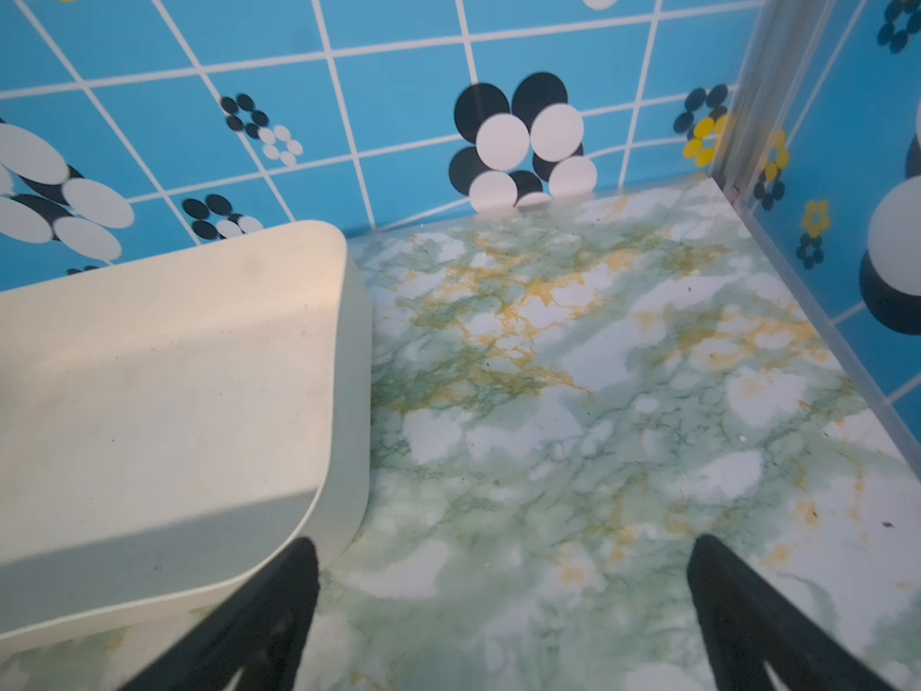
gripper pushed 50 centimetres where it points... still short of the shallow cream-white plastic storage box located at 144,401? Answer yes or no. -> No
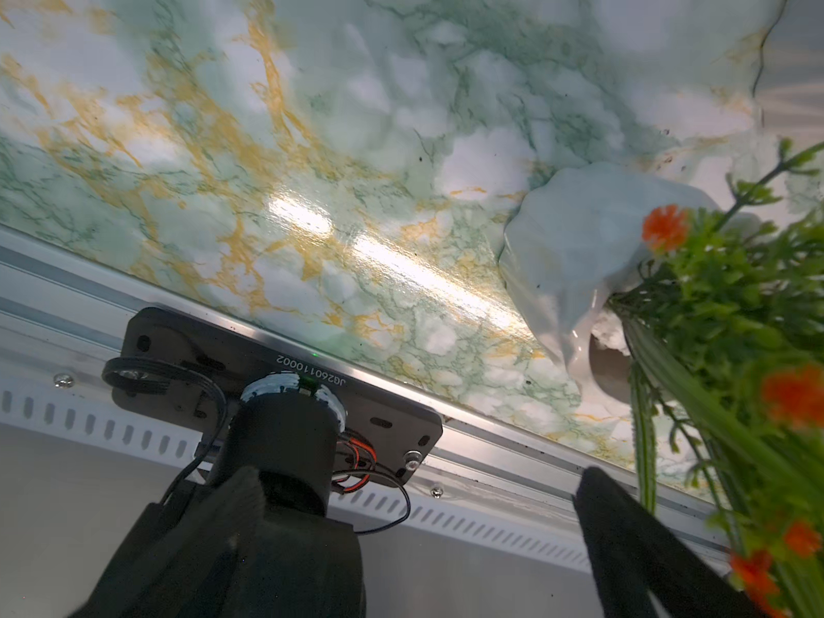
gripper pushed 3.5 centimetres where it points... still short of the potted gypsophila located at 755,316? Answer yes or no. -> No
